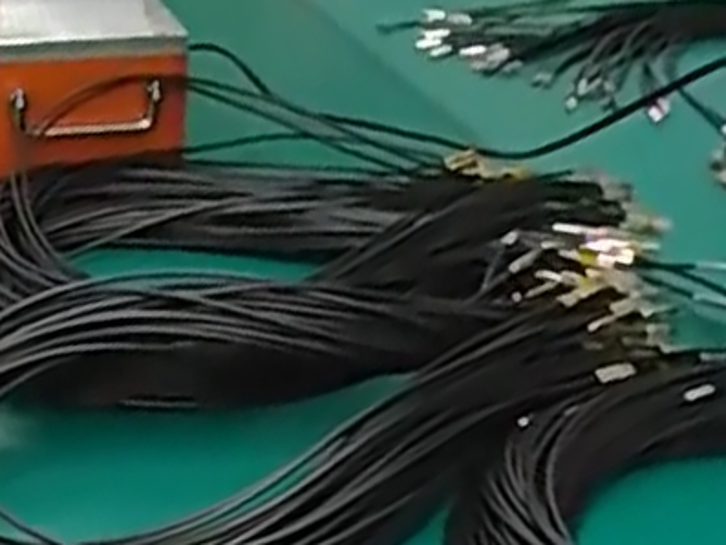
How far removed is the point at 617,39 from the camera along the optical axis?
135.1 cm

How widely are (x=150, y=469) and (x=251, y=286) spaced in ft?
0.371

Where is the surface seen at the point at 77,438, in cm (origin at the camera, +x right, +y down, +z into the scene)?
(-15.4, 8.9, 65.5)

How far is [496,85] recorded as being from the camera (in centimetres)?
127.2

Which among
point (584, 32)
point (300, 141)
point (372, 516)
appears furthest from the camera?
point (584, 32)

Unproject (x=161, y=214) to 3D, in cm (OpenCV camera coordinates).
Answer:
(-14.0, -4.0, 85.6)

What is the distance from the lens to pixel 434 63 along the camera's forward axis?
130.3 cm

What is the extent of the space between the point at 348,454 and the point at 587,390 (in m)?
0.172

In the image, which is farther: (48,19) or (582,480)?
(48,19)

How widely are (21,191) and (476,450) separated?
379 mm

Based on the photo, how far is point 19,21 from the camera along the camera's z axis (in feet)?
3.035

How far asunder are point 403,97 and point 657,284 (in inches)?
19.17

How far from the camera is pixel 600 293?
78.3cm

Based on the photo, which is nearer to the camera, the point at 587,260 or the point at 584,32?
the point at 587,260

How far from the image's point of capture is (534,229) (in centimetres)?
84.6

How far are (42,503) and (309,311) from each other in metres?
0.175

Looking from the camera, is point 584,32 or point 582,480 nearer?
point 582,480

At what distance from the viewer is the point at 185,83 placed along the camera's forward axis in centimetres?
93.9

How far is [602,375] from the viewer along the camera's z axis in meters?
0.715

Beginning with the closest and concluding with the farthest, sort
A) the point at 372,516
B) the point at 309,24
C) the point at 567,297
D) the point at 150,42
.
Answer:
the point at 372,516 → the point at 567,297 → the point at 150,42 → the point at 309,24

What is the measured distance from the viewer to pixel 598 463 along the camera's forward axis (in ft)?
2.180

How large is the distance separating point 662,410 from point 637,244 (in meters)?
0.192

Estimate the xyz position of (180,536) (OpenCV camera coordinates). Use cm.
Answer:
(-8.2, 11.9, 54.5)
